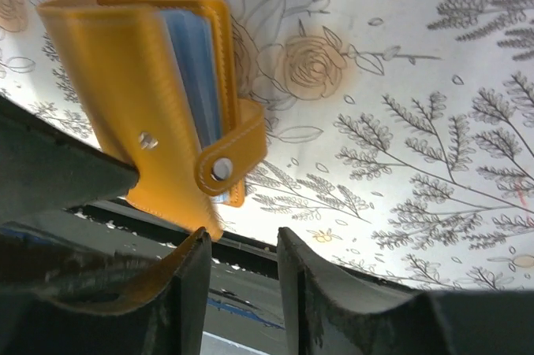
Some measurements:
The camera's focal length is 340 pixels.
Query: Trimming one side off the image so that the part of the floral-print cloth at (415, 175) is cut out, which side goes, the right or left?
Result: right
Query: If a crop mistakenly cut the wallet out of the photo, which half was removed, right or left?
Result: left
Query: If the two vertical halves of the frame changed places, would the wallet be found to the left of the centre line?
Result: no
